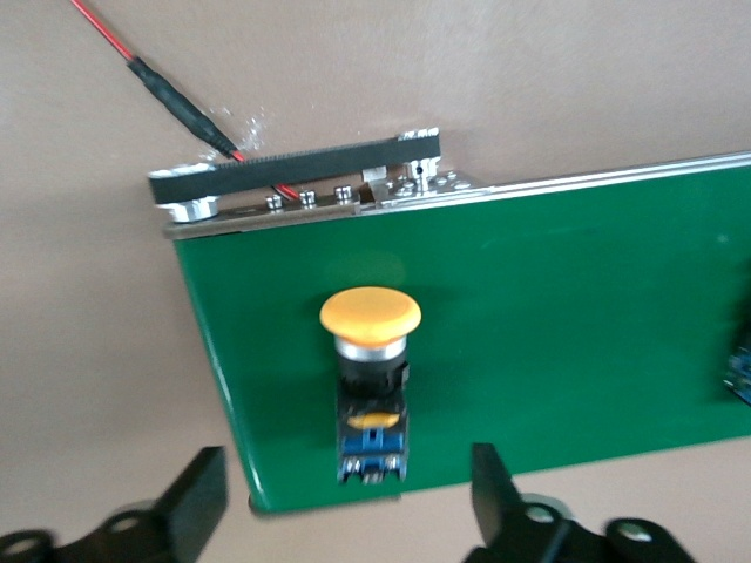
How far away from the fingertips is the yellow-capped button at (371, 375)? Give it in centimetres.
3 cm.

